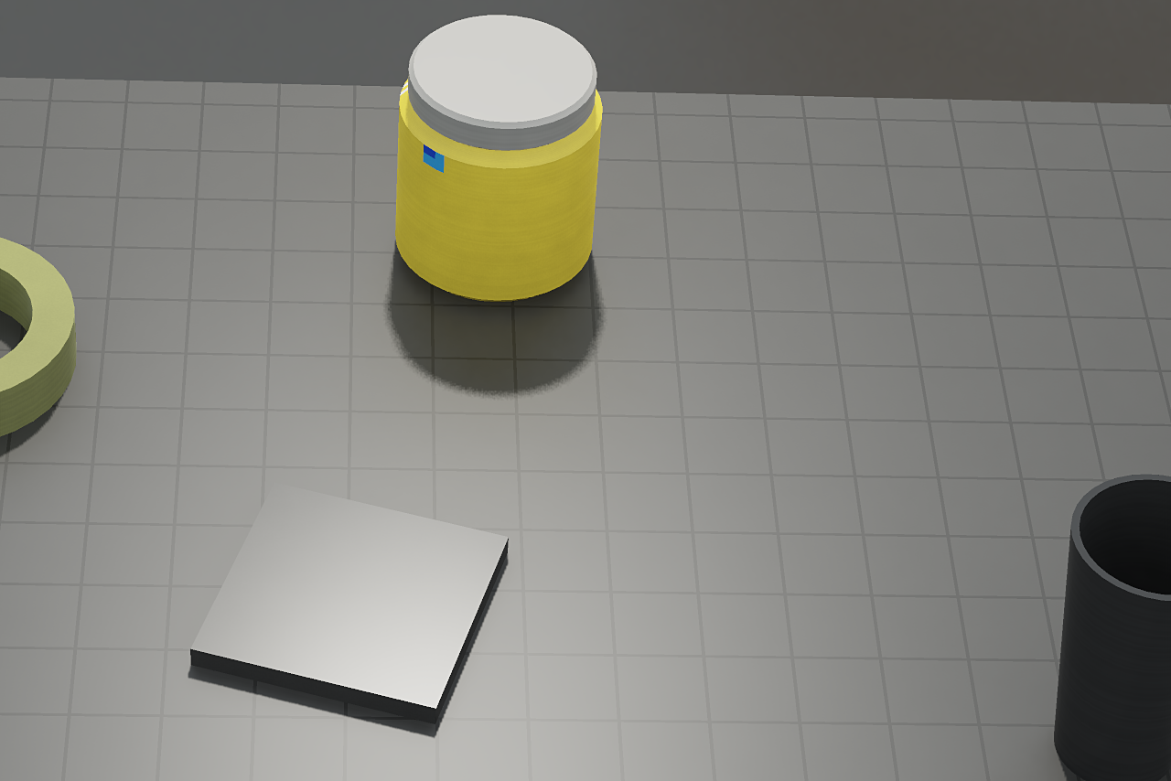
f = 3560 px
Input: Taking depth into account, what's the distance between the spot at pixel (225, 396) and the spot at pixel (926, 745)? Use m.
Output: 0.33
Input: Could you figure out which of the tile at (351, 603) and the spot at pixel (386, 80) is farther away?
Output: spot at pixel (386, 80)
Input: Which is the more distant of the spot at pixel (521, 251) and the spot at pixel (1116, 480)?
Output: spot at pixel (521, 251)
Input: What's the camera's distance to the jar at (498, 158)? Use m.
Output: 1.48
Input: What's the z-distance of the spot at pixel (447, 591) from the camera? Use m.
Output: 1.39
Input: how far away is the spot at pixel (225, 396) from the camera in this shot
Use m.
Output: 1.48
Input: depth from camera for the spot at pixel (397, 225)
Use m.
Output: 1.54
